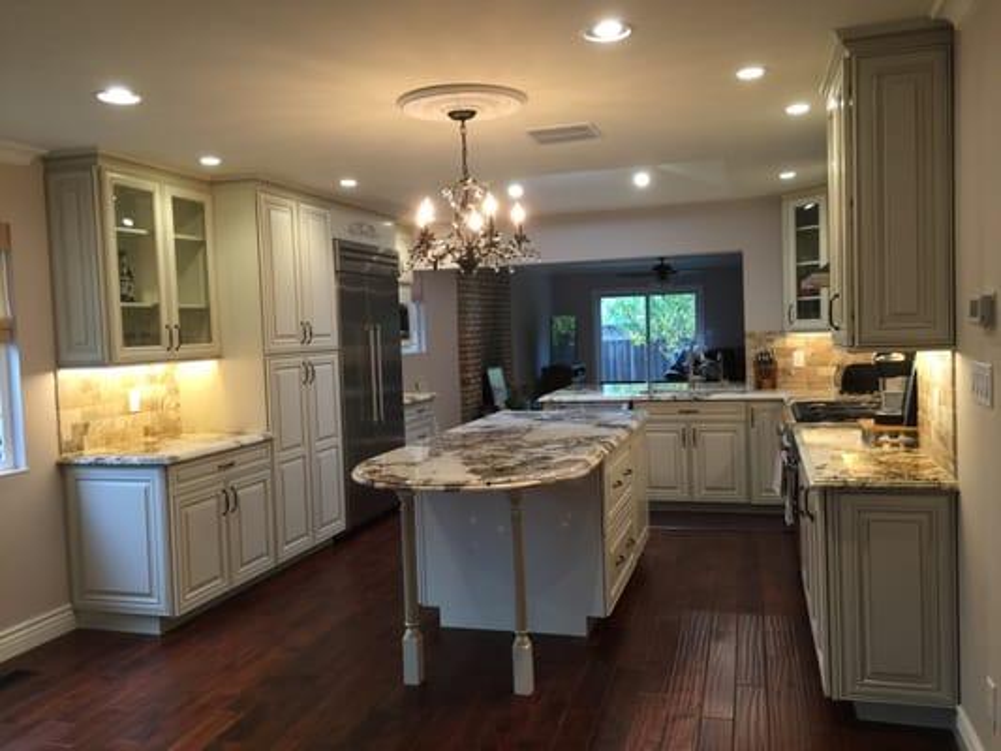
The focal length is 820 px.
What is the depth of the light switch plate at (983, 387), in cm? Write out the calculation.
Edges: (982, 361), (982, 405)
True span ≈ 12.9 cm
Span in the image = 405 − 361 = 44 px
Distance from the camera = focal length × true span ÷ span in the image = 820 × 12.9 ÷ 44 = 240.4 cm
